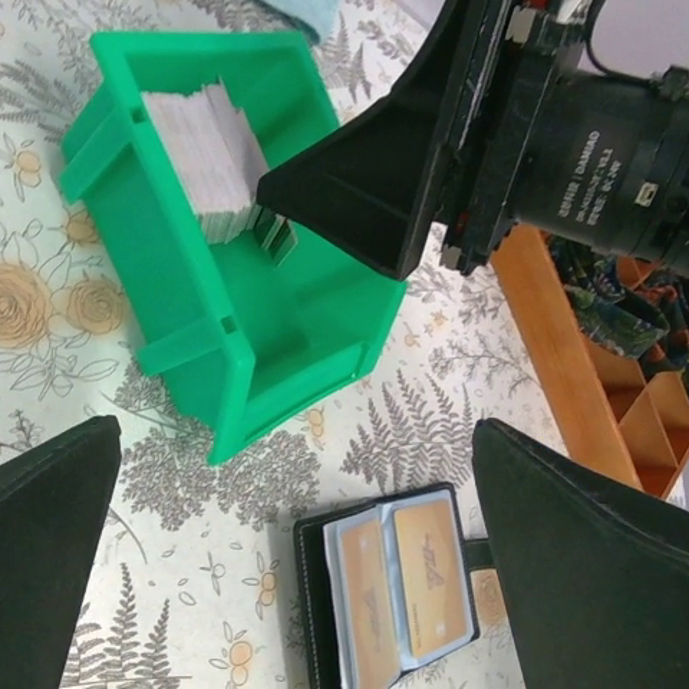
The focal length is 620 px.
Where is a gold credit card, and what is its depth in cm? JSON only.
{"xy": [431, 566], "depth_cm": 38.2}
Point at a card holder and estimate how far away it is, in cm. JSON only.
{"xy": [317, 610], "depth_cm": 31.0}
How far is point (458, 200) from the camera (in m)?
0.232
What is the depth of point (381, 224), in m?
0.235
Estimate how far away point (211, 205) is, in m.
0.257
